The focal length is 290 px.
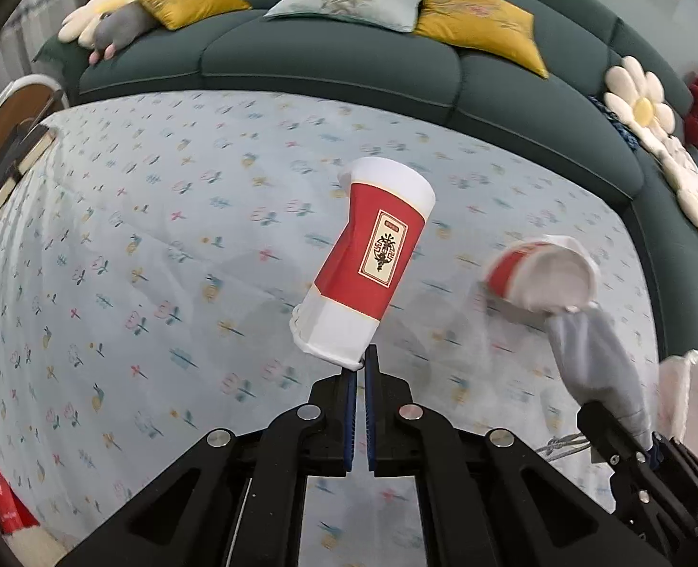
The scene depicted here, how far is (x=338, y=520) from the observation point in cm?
14.1

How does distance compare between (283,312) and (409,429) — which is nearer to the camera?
(409,429)

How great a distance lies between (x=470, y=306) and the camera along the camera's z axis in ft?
0.706

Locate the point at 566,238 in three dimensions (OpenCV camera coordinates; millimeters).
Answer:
(199, -41, 213)

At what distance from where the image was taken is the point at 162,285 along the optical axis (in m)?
0.196

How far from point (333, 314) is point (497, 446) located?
0.219ft

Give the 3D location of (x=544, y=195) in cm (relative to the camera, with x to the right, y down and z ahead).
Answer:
(23.7, -10.8, 28.9)

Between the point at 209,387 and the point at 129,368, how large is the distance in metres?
0.070

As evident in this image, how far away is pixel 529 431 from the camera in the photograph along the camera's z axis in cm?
17.4

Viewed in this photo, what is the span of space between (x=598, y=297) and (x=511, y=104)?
0.562 m

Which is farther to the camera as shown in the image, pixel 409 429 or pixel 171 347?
pixel 171 347

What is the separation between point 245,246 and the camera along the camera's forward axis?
21.8 centimetres

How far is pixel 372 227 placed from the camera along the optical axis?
10.7 cm

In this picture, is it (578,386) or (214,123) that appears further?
(214,123)

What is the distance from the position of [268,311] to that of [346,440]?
140 millimetres

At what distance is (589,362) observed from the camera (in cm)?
10.8

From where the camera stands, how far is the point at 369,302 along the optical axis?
103mm
